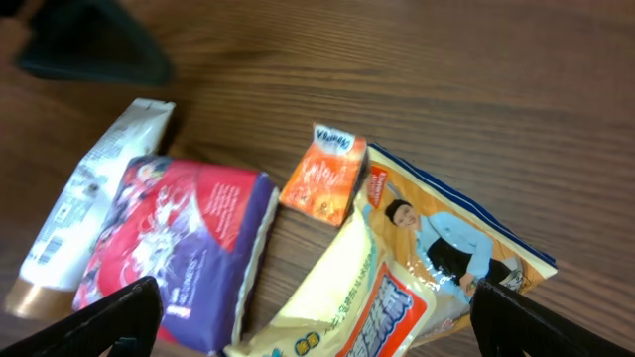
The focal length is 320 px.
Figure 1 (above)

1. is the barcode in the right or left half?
left
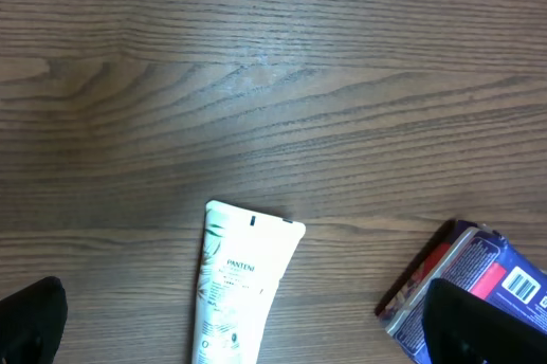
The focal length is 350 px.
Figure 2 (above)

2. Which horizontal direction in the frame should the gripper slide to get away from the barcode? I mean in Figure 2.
left
